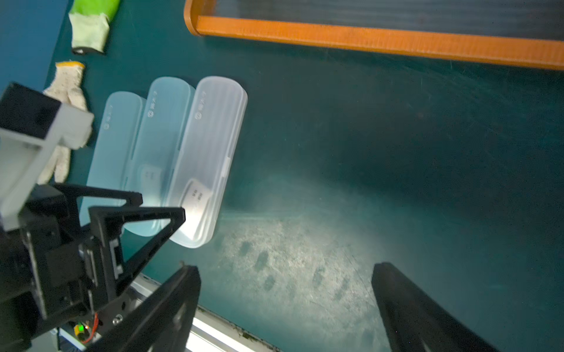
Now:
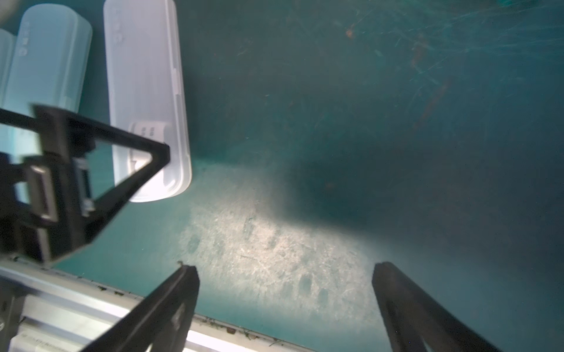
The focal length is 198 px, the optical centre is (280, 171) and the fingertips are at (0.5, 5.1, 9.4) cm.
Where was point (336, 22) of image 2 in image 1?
[408, 104]
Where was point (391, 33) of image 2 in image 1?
[463, 119]
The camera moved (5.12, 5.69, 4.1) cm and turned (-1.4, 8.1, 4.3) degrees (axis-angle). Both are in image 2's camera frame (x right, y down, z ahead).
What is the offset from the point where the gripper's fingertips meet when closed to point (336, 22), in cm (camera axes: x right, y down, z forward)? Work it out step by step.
Same point in image 1: (408, 104)
Lens distortion: small
With the camera's turn undone = (408, 104) rotated by (1.4, -8.1, -4.3) degrees = (367, 96)
Parallax in y = 96 - 22 = 74 px
Pixels from centre = 96 - 171 = -75 px
Depth = (focal length * move down - pixels from centre * move ahead) / parallax = (198 * 5.69 - (-75) * 4.1) / 74 = (1126.62 - (-307.5)) / 74 = 1434.12 / 74 = 19.4 cm
Right of the camera: about 5.5 cm
Down from the camera: about -13.6 cm
Offset = (right, down, depth) - fingertips = (5.5, -13.6, 19.4) - (0.5, 5.1, 9.4) = (5.0, -18.7, 10.0) cm
Between the fingers? no
